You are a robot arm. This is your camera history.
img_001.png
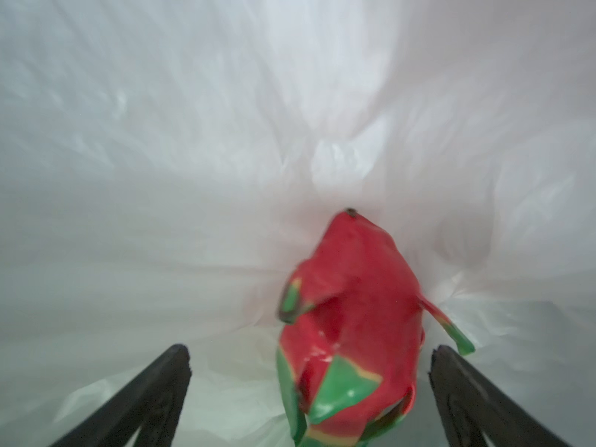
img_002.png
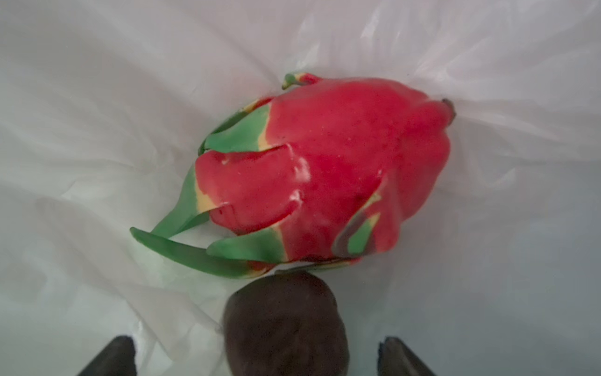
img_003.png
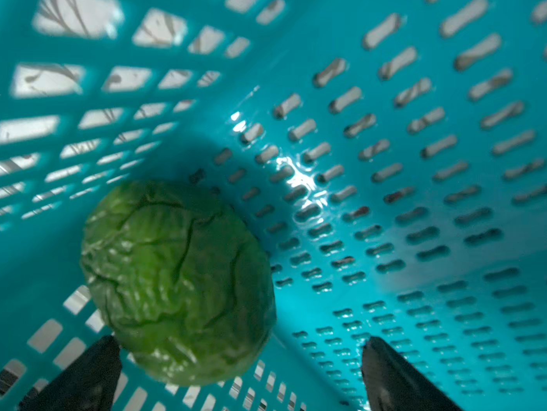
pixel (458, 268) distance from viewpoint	11 cm
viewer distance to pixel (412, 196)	10 cm
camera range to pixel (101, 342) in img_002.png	23 cm
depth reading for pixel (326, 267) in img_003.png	13 cm
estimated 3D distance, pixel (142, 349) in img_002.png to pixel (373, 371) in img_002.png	16 cm
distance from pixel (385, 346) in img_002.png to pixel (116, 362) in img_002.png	7 cm
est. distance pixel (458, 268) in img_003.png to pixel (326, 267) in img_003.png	5 cm
